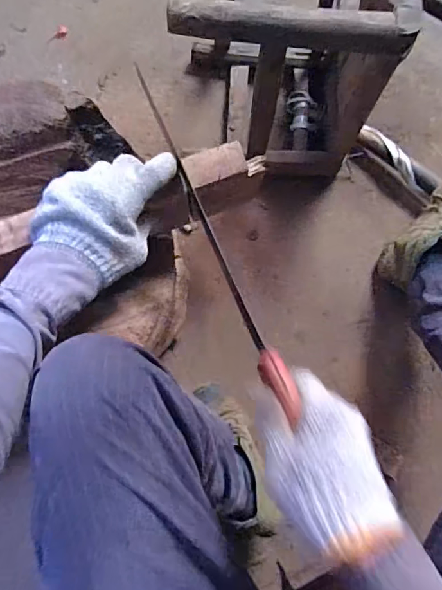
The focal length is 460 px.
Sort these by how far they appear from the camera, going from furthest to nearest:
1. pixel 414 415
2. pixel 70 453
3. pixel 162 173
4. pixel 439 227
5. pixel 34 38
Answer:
pixel 34 38 → pixel 414 415 → pixel 439 227 → pixel 162 173 → pixel 70 453

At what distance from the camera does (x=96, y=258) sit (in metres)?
0.423

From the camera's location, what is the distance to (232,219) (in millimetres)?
873

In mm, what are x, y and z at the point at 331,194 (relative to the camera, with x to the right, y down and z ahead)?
(214, -196, 890)

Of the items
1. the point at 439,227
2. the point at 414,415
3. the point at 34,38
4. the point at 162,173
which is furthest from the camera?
the point at 34,38

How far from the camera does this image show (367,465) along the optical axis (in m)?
0.339

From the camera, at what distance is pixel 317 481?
0.317m

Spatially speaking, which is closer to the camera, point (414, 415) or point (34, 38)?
point (414, 415)

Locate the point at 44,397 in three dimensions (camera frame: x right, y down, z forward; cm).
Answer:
(-12.9, 7.4, 34.1)

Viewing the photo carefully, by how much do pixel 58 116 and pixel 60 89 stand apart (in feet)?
0.095

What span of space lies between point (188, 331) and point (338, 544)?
0.567 metres

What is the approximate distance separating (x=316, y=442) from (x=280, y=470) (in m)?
0.033

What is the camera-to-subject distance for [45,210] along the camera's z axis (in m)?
0.425

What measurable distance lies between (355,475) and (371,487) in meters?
0.018

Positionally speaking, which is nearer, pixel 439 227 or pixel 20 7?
pixel 439 227

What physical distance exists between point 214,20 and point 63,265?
361 mm

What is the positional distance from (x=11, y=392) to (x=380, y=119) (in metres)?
0.865

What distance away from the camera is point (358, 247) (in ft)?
2.883

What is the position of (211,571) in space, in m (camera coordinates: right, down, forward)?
(-0.007, 0.209, 0.368)

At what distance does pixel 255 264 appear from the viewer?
0.888 meters

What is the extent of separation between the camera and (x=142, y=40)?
93.1cm

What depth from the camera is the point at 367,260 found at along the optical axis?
0.873 metres

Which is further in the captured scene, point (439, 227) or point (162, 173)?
point (439, 227)
